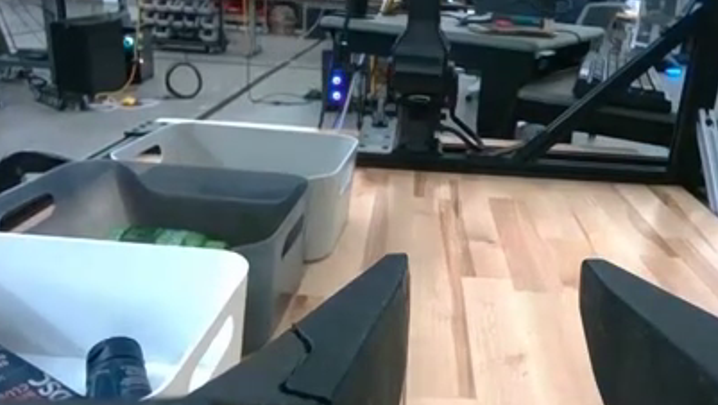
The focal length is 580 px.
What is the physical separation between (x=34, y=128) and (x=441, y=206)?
3227mm

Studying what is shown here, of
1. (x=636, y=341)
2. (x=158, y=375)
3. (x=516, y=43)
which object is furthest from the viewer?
(x=516, y=43)

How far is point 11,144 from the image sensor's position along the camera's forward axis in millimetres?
3040

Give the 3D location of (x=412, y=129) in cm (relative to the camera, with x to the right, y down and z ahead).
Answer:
(7.3, -9.7, 77.2)

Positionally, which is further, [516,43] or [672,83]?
[516,43]

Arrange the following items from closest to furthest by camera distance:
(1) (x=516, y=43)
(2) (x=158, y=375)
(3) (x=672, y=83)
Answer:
(2) (x=158, y=375) < (3) (x=672, y=83) < (1) (x=516, y=43)

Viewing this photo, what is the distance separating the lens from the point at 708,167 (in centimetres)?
65.2

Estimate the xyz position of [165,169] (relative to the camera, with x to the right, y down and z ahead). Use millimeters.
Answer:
(-164, -29, 528)

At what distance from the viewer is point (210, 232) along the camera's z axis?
1.637 ft

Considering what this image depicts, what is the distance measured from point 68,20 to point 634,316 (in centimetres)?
403.9

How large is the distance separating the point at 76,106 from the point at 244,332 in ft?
12.293

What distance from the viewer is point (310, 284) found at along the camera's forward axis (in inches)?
19.23

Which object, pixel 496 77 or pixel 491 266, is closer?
pixel 491 266

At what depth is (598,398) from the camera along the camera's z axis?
1.187 feet

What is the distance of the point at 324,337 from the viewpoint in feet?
0.245

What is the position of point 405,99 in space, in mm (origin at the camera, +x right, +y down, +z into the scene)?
(62, -135, 756)

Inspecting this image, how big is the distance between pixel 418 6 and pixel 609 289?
65.4cm

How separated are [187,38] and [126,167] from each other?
13.023 feet

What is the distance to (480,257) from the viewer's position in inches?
20.95

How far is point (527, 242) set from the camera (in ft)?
1.829

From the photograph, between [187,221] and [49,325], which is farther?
[187,221]

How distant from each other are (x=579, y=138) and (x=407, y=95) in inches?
11.51

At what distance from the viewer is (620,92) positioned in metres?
0.737
